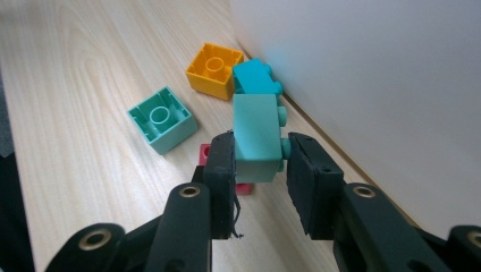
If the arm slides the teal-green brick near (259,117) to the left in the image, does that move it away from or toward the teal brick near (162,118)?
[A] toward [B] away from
A
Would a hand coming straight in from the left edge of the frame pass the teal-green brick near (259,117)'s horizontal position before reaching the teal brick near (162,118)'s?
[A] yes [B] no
B
